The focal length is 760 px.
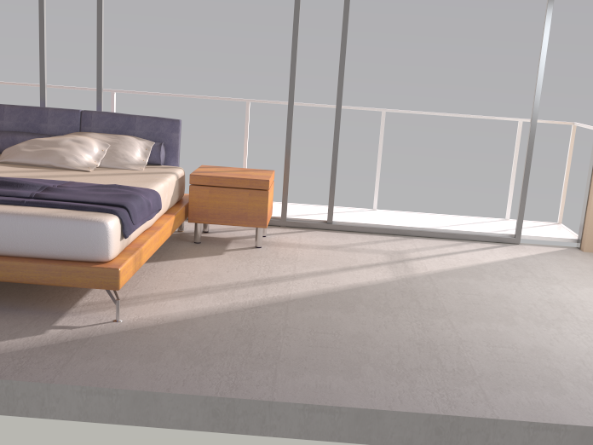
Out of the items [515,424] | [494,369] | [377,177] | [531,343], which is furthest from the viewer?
[377,177]

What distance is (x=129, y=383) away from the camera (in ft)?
11.2

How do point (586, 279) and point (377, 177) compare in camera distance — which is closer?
point (586, 279)

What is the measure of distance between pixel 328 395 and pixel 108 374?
1027mm

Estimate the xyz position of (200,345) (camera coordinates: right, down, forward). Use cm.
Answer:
(-50, 64, 393)

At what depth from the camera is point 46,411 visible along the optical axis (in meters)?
3.40

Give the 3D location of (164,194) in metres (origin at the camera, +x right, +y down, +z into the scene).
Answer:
(-0.95, -0.20, 5.46)

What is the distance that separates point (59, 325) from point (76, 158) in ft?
6.59

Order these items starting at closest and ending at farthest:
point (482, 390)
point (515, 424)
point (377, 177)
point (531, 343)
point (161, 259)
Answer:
point (515, 424) < point (482, 390) < point (531, 343) < point (161, 259) < point (377, 177)

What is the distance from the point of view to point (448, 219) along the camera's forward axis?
7.41 metres

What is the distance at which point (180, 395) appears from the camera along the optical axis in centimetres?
335

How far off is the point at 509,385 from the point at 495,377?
0.35ft

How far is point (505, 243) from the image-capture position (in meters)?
6.86

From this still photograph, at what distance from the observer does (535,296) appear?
5.24 metres

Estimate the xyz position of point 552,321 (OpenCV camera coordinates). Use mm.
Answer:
(1607, 623, 4711)

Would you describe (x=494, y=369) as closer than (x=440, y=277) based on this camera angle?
Yes

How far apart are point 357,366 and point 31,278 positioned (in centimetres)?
186

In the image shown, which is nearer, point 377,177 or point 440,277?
point 440,277

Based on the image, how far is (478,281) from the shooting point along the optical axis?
5.52 m

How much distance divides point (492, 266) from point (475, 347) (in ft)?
6.35

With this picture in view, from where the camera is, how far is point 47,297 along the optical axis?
452 centimetres

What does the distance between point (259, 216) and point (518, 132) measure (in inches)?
117

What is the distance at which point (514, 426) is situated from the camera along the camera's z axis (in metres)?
3.31
